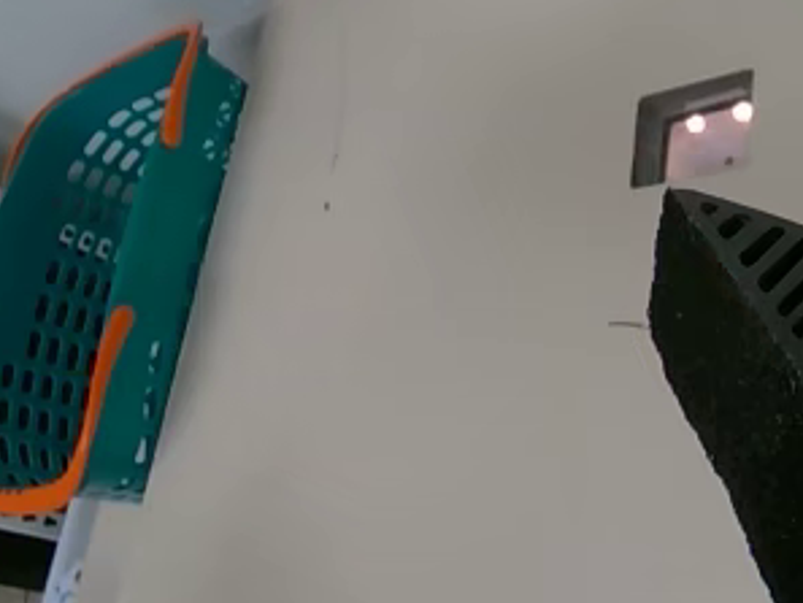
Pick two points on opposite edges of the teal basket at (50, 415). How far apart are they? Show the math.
Physical size ≈ 38.5 cm
Edge pixels: (22, 515), (138, 51)
Size in pixels = √((138 − 22)² + (515 − 51)²) = 478 px
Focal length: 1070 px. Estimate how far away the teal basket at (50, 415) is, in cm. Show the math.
Depth = focal length × physical size ÷ size in pixels = 1070 × 38.5 ÷ 478 = 86.2 cm
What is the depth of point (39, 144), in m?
0.96
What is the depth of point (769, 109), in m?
0.47
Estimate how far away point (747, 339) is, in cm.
8.8
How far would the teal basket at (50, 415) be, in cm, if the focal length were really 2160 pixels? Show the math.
Depth = focal length × physical size ÷ size in pixels = 2160 × 38.5 ÷ 478 = 174.0 cm
